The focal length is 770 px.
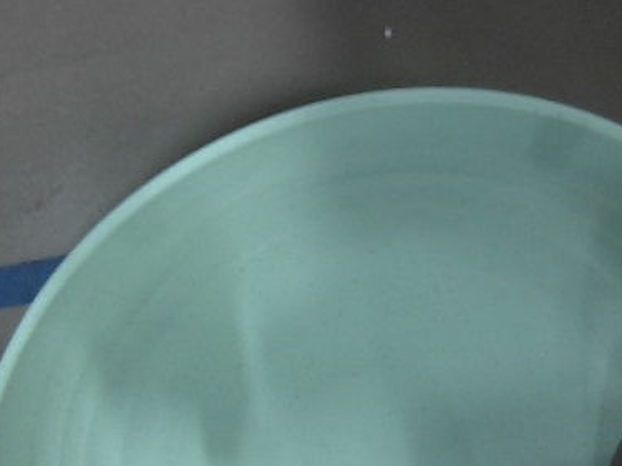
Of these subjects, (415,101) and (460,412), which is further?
(460,412)

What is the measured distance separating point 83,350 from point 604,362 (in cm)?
12.6

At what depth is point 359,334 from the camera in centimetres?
18.7

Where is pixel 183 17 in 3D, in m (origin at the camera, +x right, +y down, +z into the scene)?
(-0.029, -0.049, 0.179)

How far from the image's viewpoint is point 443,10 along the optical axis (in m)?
0.181

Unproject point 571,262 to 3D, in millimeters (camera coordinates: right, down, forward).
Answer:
(63, 7, 183)

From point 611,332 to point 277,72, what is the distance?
103 mm

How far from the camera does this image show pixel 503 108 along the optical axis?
162mm

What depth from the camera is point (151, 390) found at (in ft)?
0.603

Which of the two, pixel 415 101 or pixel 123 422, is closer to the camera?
pixel 415 101

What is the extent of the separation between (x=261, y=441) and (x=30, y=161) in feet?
0.285

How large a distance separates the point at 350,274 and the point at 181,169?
1.95 inches

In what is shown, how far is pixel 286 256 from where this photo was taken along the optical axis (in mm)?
181

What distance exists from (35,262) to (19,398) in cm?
3.4

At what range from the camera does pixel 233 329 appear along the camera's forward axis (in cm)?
18.4

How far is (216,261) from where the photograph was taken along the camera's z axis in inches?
6.96

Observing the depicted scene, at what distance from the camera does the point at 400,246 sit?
7.21 inches

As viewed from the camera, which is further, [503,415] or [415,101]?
[503,415]

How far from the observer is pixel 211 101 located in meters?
0.181

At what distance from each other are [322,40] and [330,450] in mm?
100

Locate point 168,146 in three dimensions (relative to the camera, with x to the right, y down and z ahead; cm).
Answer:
(-3.3, -2.0, 18.3)
